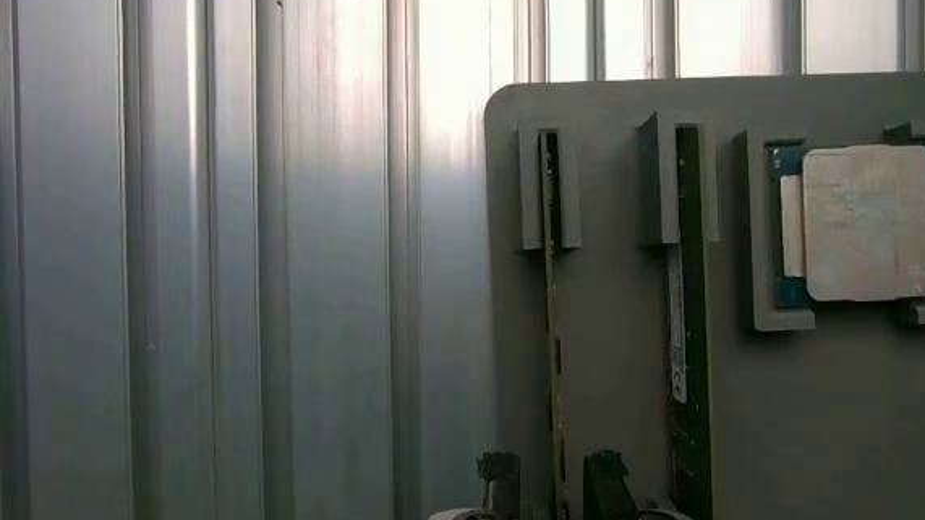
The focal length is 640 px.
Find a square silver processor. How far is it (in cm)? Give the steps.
Position in the image: (877, 242)
Opposite edges: (864, 146), (868, 300)
Size in the image = √((868 − 864)² + (300 − 146)²) = 154 px
Physical size ≈ 4.3 cm
Distance = focal length × physical size ÷ size in the image = 640 × 4.3 ÷ 154 = 17.9 cm
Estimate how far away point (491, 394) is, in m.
0.19
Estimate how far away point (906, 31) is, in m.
0.20
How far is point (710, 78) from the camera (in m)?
0.19
